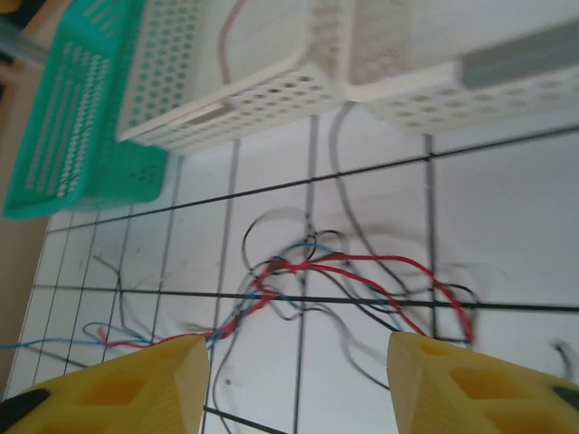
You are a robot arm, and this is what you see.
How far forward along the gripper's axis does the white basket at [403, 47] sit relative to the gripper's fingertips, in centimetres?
Around 23.0 cm.
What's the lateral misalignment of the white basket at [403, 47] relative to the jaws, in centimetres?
8.3 cm right.
